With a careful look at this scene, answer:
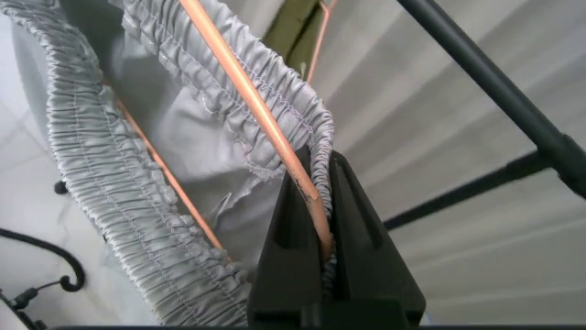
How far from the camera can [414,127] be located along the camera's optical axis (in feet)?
3.30

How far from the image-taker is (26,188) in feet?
3.29

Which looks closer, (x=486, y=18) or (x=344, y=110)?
(x=486, y=18)

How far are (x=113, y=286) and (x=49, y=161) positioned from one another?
1.678 feet

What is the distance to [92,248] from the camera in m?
1.02

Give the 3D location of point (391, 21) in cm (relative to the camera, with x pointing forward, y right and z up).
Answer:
(89.8, 30.4, 43.5)

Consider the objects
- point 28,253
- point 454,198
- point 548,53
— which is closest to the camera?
point 454,198

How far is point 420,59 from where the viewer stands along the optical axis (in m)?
0.89

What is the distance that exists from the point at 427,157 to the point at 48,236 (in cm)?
131.3

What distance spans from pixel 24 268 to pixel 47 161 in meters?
0.38

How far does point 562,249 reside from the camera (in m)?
0.92

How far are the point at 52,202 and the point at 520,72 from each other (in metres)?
1.50

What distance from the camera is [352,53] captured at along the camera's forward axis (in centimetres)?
104.1

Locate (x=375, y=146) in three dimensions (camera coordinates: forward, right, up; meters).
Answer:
(1.136, 0.323, 0.071)

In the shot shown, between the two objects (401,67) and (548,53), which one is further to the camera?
(401,67)

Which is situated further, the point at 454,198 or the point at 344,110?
the point at 344,110

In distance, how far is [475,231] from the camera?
3.532 feet

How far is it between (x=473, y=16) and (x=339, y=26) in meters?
0.41

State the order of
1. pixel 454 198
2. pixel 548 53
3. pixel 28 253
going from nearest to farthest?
pixel 454 198, pixel 548 53, pixel 28 253

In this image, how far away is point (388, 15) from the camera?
89.7 cm

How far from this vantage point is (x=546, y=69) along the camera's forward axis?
0.74m

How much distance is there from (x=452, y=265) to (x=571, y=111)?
70.6 cm

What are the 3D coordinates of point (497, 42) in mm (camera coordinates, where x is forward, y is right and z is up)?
(768, 540, 319)
